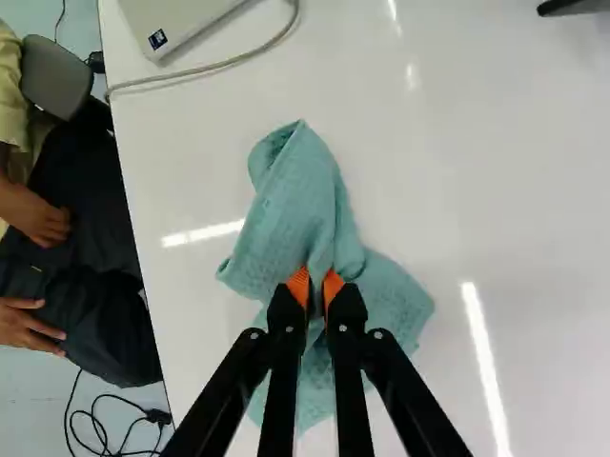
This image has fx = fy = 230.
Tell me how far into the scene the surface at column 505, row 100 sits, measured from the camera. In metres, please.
0.197m
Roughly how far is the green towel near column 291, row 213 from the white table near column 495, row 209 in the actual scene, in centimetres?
17.5cm
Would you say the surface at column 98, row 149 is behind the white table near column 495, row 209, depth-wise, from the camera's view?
yep
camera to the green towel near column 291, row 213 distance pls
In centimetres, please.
17.8cm
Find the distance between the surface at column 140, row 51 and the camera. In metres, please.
0.234m
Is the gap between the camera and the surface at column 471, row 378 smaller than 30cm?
yep
